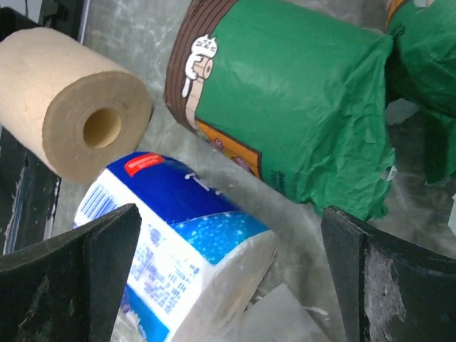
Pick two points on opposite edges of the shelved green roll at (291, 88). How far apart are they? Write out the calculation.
Real size ≈ 10.6 cm
Endpoints: (261, 179), (317, 13)
Apparent size = √((317 - 261)² + (179 - 13)²) = 175 px
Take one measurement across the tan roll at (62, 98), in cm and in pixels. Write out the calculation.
Real size ≈ 10.1 cm
Endpoints: (23, 144), (100, 55)
Apparent size = √((100 - 23)² + (144 - 55)²) = 118 px
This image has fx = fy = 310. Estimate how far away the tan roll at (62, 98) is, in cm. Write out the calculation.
Distance from the camera = focal length · real size / apparent size = 310 · 10.1 / 118 = 26.5 cm
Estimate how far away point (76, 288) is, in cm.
8.9
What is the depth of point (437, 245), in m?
0.216
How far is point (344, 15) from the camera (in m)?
0.265
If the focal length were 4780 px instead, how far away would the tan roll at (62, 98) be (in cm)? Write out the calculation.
Distance from the camera = focal length · real size / apparent size = 4780 · 10.1 / 118 = 409.1 cm
